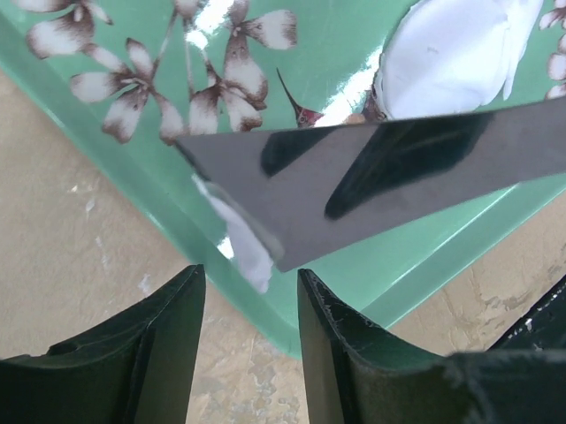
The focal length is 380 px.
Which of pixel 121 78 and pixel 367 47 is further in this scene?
pixel 367 47

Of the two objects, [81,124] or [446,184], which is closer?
[446,184]

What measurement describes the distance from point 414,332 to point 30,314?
0.24 metres

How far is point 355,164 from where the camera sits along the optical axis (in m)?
0.12

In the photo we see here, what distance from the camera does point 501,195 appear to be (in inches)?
9.69

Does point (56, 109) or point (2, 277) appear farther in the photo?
point (2, 277)

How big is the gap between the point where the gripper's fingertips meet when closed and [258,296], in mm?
76

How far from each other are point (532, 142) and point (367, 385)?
8.1cm

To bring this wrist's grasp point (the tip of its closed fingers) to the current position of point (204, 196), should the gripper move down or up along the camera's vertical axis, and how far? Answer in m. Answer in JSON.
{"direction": "up", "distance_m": 0.033}

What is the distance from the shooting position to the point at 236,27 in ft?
0.55

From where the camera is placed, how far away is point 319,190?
13.6cm

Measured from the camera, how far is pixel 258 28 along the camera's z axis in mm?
172

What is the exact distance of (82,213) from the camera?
0.18m

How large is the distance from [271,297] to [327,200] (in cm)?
10.4

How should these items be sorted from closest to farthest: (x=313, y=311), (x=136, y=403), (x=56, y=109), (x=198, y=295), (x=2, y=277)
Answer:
(x=136, y=403) < (x=313, y=311) < (x=198, y=295) < (x=56, y=109) < (x=2, y=277)

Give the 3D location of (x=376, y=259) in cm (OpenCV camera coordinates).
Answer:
(5.7, 2.9, 23.4)

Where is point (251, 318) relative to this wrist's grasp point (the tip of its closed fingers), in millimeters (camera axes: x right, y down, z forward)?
(-5, 35, 67)

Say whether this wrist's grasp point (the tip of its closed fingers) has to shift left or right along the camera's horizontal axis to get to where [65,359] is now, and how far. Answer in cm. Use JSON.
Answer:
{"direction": "left", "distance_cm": 2.3}

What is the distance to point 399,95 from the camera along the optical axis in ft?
0.65

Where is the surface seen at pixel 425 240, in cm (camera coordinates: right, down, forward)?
(8.9, 1.8, 24.0)

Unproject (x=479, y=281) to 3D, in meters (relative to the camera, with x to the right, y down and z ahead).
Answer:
(0.138, 0.049, 0.270)

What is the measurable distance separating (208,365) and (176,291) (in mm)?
138

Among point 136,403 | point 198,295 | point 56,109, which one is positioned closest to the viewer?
point 136,403

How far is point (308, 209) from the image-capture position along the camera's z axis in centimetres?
14.3

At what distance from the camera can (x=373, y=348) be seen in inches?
2.91

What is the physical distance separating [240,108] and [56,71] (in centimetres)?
8.0

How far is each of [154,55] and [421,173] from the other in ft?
0.40
